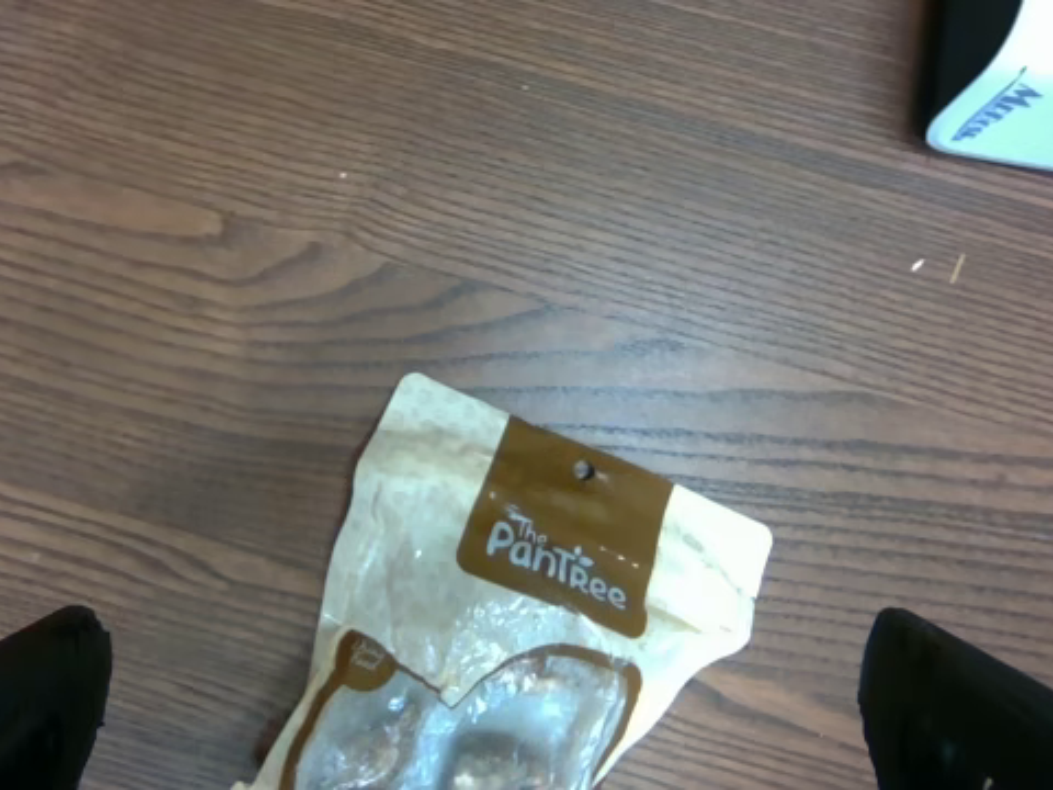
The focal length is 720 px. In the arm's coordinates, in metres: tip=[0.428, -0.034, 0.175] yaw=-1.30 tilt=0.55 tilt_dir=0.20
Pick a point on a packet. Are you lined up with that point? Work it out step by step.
Packet: pixel (545, 580)
Going straight down, the gripper lands at: (453, 527)
Offset right in the picture ≈ 0.034 m
Offset up in the picture ≈ -0.019 m
Picture right, in the arm's axes = (cos(yaw), sin(yaw)) = (cos(-1.30), sin(-1.30)) = (0.267, -0.964)
Picture up, in the arm's axes = (-sin(yaw), cos(yaw)) = (0.964, 0.267)
Move = offset right * picture right + offset up * picture up = 0.034 * (0.267, -0.964) + (-0.019) * (0.964, 0.267) = (-0.009, -0.038) m
Target = tip + move = (0.428, -0.034) + (-0.009, -0.038) = (0.419, -0.072) m
Length of the move = sqrt((-0.009)^2 + (-0.038)^2) = 0.039 m
Lined up (within 0.02 m)? 0.039 >= 0.02, so no
